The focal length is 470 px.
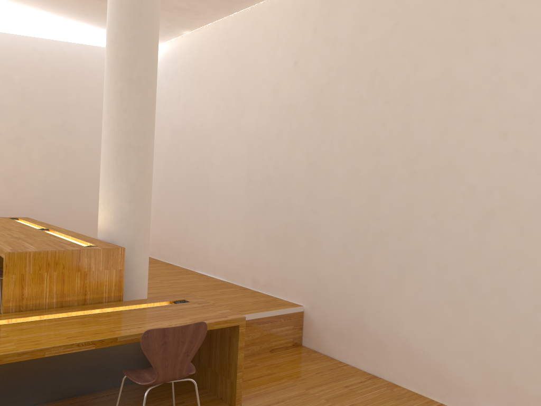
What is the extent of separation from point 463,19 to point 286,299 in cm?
289

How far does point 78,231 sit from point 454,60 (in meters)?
5.44

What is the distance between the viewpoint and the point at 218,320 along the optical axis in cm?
297

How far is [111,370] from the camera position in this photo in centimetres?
328

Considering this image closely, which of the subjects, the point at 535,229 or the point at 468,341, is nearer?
the point at 535,229

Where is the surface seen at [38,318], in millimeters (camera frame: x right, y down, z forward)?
(-1418, 705, 2862)

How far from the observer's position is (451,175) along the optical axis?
3.32 m

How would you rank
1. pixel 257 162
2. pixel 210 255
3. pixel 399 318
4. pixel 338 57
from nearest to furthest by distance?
1. pixel 399 318
2. pixel 338 57
3. pixel 257 162
4. pixel 210 255

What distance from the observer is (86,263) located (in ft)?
10.5

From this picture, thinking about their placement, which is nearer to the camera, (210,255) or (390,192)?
(390,192)

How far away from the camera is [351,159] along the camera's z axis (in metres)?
4.05

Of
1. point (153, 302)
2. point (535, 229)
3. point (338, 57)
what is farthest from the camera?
point (338, 57)

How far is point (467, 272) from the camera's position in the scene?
321cm

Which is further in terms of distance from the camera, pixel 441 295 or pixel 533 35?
pixel 441 295

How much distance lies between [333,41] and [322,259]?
1.99 m

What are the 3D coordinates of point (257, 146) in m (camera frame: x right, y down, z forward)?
(-0.15, -0.62, 5.12)

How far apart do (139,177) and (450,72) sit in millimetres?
2519

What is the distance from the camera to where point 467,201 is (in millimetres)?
3218

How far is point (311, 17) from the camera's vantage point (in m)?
4.50

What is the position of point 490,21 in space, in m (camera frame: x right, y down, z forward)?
(1.47, -1.21, 3.13)

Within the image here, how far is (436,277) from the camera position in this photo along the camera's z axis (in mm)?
3386

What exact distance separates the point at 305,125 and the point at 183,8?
2.29m

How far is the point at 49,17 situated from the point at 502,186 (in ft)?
19.4
